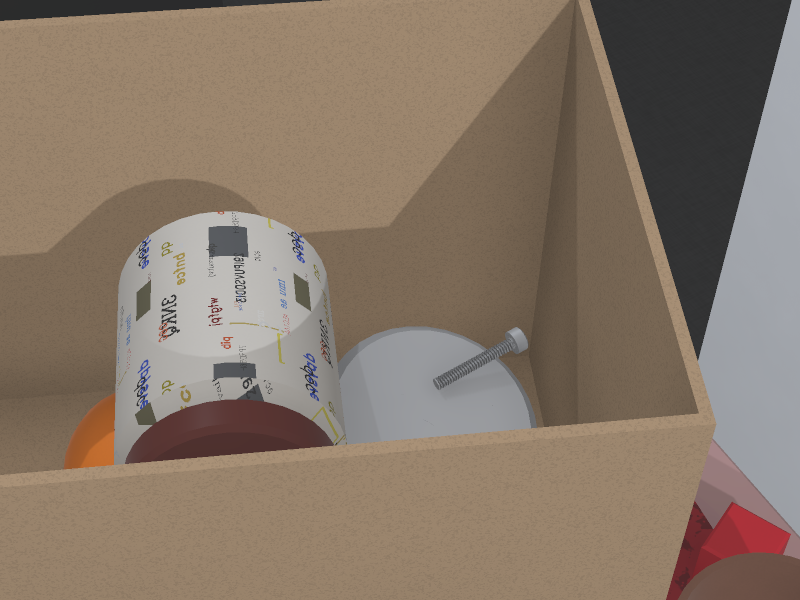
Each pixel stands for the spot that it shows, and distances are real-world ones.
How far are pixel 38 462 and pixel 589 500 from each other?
1.022 ft

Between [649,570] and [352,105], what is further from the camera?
[352,105]

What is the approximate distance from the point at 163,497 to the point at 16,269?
0.237 m

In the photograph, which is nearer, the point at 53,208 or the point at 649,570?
the point at 649,570

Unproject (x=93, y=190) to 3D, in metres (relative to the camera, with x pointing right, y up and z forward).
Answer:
(-0.122, 0.043, 0.650)

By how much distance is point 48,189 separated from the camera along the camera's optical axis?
2.123 ft

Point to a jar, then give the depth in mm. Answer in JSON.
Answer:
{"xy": [224, 343], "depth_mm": 551}

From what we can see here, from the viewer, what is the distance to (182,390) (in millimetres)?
539

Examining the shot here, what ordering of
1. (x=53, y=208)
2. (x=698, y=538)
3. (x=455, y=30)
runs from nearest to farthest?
(x=455, y=30), (x=53, y=208), (x=698, y=538)

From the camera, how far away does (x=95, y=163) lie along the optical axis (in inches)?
25.17

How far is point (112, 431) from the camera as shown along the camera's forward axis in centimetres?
64.2

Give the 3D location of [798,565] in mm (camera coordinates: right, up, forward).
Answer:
(148, -99, 609)

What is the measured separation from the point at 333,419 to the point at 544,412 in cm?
20.3

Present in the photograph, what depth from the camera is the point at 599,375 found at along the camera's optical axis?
2.017 ft

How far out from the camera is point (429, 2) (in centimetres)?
59.7

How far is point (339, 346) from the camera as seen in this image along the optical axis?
2.448 feet

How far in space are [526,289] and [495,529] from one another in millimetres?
236

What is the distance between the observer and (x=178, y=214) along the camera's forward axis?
26.25 inches
